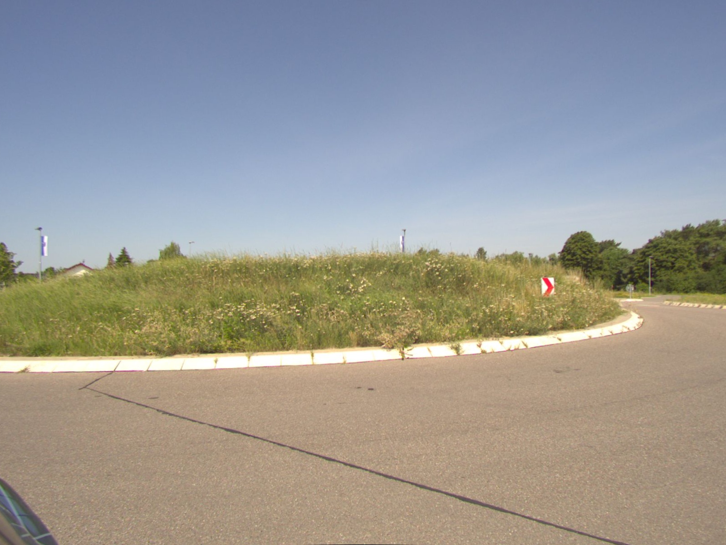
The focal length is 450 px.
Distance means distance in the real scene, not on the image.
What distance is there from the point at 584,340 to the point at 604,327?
1648 millimetres

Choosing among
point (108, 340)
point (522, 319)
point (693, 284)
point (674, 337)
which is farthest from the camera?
point (693, 284)

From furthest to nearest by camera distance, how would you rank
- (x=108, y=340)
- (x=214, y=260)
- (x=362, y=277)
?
(x=214, y=260)
(x=362, y=277)
(x=108, y=340)

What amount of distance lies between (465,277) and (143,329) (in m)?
7.70

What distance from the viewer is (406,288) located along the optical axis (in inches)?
434

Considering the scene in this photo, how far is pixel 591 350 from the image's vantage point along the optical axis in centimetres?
814

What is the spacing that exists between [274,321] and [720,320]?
43.3 feet

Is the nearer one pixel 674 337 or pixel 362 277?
pixel 674 337

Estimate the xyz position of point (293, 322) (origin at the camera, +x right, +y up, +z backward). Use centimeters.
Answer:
(-127, -89, -834)

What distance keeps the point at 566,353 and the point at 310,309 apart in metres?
4.87

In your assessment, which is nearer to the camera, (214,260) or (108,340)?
(108,340)

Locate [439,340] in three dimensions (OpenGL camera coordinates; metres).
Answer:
(1.43, -1.23, -8.45)

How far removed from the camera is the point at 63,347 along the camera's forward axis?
7994 millimetres

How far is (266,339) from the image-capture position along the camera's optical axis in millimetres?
8056

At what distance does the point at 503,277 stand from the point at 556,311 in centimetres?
279

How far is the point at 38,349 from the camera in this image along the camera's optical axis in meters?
7.99

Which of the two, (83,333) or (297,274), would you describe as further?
(297,274)

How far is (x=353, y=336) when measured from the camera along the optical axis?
27.2ft

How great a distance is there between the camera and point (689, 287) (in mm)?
69820

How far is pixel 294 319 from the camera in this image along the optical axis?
9.27 m

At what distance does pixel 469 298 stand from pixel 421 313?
4.33ft

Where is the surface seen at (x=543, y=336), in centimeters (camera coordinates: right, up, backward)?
(360, -125, -902)

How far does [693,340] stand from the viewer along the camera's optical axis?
9.26 metres
